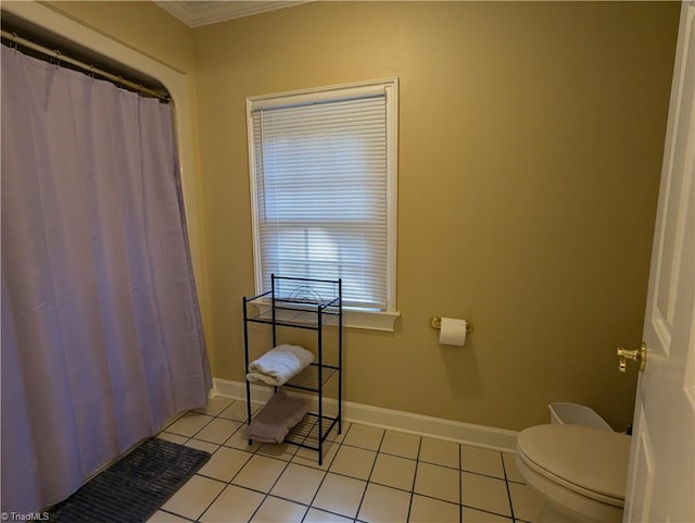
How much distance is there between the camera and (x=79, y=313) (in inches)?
59.1

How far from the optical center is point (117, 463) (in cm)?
172

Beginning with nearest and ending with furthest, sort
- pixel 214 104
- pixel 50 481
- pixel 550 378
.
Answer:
pixel 50 481
pixel 550 378
pixel 214 104

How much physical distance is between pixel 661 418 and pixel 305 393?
71.0 inches

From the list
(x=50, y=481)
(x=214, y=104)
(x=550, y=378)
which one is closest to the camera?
(x=50, y=481)

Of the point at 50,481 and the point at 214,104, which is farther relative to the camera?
the point at 214,104

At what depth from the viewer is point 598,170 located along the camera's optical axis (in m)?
1.51

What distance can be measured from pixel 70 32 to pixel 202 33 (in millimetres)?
779

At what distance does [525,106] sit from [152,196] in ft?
6.34

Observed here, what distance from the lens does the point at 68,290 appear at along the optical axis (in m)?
1.46

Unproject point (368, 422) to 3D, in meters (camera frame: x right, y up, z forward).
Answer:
(0.13, -0.96, 2.04)

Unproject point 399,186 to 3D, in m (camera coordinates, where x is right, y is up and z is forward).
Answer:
(0.27, 0.39, 1.79)

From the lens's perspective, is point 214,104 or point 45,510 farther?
point 214,104

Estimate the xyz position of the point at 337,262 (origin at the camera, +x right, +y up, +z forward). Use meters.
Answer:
(-0.06, -0.01, 1.97)

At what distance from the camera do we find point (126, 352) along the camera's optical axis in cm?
171

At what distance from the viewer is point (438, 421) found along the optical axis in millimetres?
1908

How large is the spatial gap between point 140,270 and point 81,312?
34 cm

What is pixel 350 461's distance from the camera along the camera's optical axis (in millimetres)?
1756

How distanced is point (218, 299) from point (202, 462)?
94 centimetres

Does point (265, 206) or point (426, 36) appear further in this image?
point (265, 206)

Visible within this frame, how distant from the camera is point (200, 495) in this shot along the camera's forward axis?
5.06 ft

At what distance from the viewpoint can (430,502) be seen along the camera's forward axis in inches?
59.1

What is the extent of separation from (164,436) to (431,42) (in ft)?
8.31
